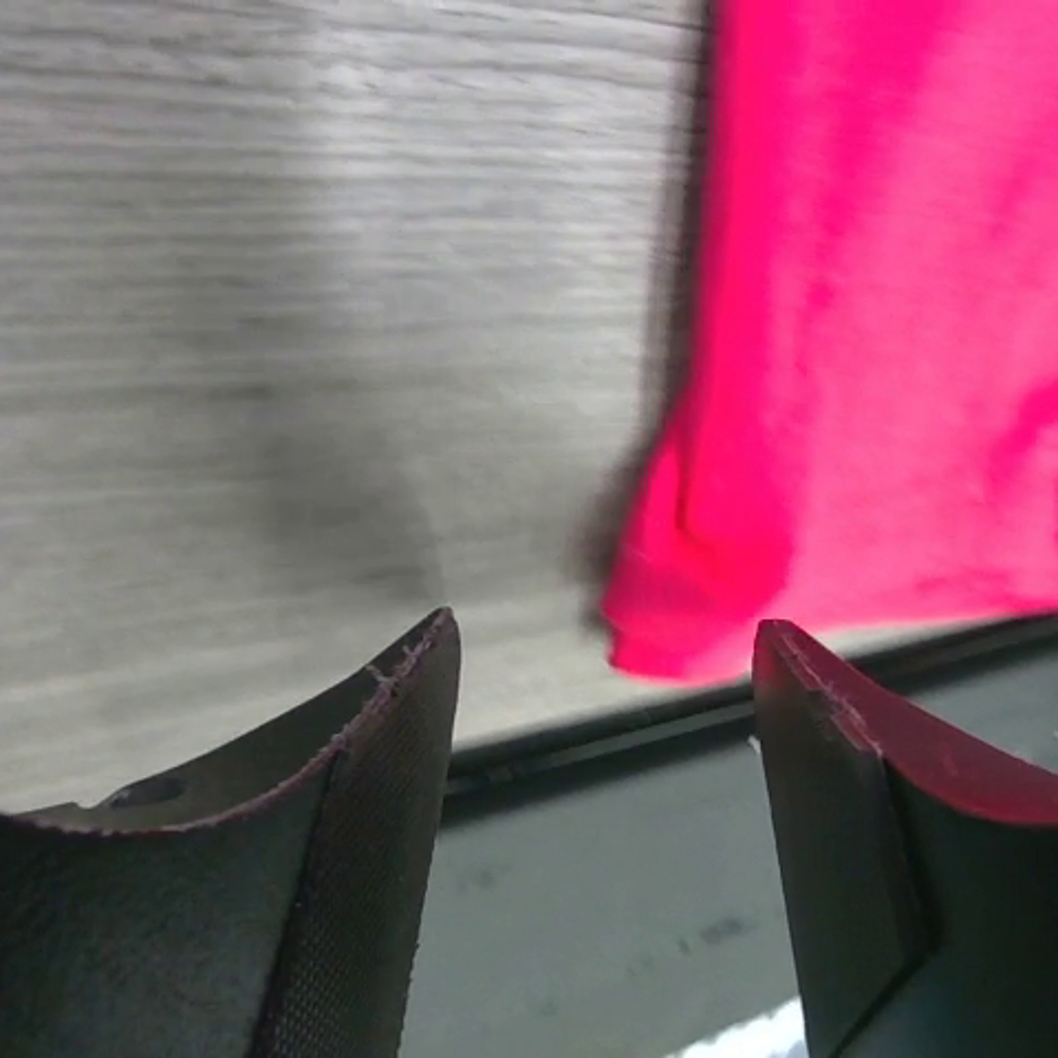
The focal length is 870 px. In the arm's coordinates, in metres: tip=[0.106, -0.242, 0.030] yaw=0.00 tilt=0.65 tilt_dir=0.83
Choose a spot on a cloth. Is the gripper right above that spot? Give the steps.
Cloth: at (1015, 364)
Where the gripper would land: (563, 589)
Offset right in the image: about 0.103 m
Offset up in the image: about 0.035 m
Image right, in the arm's axes = (cos(yaw), sin(yaw)) = (cos(0.00), sin(0.00)) = (1.000, 0.000)
Image up, in the arm's axes = (-sin(yaw), cos(yaw)) = (0.000, 1.000)
Move = offset right * image right + offset up * image up = 0.103 * (1.000, 0.000) + 0.035 * (0.000, 1.000) = (0.103, 0.035) m
Goal = tip + move = (0.106, -0.242) + (0.103, 0.035) = (0.209, -0.207) m
Length of the move = sqrt(0.103^2 + 0.035^2) = 0.109 m
Lined up (within 0.02 m)? 0.109 >= 0.02, so no
